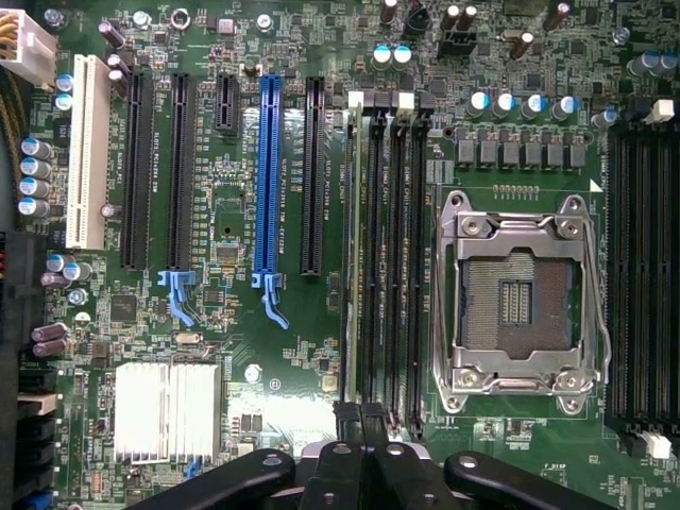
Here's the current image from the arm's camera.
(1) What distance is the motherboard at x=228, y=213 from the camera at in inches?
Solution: 8 inches
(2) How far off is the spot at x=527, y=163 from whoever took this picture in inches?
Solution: 8 inches
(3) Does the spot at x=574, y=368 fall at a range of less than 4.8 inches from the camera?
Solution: No
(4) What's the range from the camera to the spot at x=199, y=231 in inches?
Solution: 8 inches
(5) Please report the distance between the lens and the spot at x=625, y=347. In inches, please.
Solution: 8 inches
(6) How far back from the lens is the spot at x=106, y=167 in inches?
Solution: 8 inches
